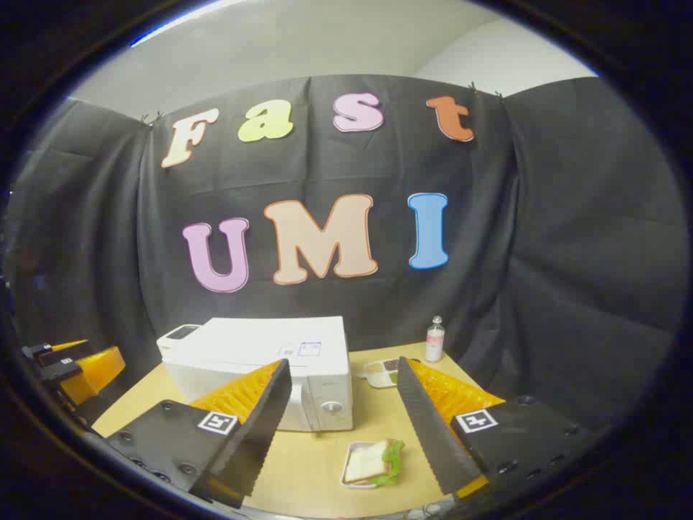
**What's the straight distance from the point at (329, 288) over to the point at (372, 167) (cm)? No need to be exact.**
~51cm.

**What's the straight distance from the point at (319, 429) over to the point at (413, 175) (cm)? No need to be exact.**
~93cm.

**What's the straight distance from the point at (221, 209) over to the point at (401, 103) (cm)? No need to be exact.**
~87cm.

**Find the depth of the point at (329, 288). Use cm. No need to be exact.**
~81cm.

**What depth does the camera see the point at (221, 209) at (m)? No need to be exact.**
~0.74m.

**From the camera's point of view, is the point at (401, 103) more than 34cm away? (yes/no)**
Yes.

